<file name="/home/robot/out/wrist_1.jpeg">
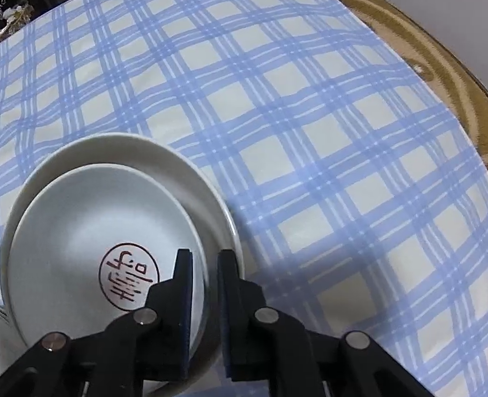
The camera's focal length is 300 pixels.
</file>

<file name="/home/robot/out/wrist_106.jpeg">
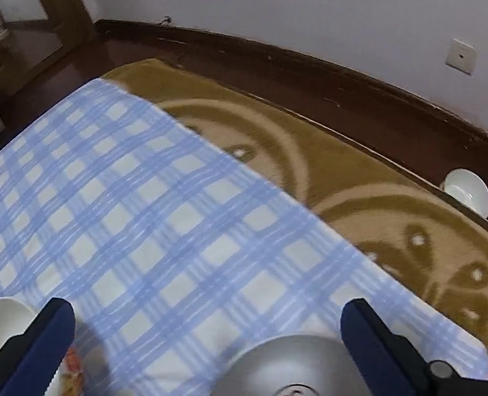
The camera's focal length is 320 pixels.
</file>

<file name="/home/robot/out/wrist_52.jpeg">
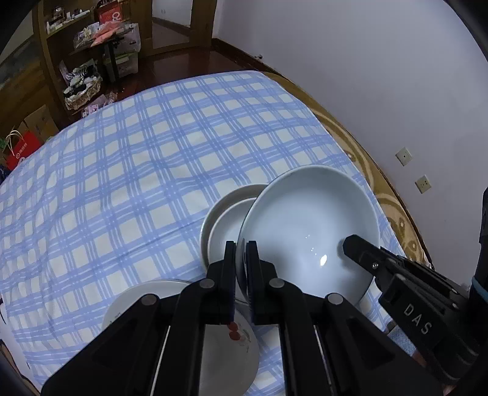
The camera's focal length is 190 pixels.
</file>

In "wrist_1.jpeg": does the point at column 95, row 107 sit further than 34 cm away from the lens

no

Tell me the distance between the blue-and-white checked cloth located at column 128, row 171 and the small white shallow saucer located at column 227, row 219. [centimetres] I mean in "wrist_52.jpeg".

about 19 cm

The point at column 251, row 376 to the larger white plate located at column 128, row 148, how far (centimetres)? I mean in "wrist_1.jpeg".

about 11 cm

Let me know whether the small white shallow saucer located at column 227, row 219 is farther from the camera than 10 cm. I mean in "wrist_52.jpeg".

yes

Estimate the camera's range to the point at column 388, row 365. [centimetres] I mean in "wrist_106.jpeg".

about 8 cm

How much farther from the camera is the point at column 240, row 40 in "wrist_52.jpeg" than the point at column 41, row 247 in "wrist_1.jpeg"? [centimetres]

118 cm

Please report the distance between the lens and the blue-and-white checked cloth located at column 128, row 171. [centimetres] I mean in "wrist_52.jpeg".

about 26 cm

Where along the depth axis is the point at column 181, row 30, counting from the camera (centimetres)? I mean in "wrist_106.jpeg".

about 144 cm

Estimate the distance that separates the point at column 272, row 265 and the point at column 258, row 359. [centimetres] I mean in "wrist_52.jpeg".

about 17 cm

